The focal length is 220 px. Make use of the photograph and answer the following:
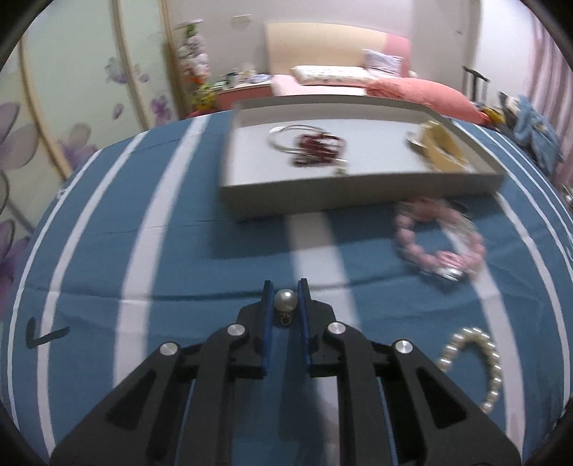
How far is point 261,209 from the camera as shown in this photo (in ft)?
0.514

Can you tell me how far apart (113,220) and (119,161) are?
0.517ft

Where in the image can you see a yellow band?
[442,143]

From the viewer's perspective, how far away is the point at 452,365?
0.086m

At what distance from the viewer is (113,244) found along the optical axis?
0.515 feet

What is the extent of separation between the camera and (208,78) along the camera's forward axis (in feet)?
5.112

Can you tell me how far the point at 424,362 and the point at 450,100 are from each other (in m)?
1.455

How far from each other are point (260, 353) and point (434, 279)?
12.5cm

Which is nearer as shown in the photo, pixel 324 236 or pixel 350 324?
pixel 350 324

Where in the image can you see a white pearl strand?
[476, 362]

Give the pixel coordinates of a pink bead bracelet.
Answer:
(439, 236)

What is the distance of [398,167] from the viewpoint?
0.206 metres

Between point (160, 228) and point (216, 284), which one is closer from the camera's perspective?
point (216, 284)

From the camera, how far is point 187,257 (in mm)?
146

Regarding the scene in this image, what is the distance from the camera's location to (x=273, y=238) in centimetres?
15.4

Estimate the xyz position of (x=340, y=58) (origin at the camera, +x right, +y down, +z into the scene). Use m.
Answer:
(0.512, -1.645, 1.540)

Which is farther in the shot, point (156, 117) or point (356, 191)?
point (156, 117)

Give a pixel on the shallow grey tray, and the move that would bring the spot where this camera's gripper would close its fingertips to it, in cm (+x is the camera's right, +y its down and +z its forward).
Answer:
(358, 189), offset (5.3, -6.7, 2.2)

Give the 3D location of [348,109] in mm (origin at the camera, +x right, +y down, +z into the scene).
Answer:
(95, -188, 286)

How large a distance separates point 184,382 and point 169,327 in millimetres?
66

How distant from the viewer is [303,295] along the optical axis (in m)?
0.106
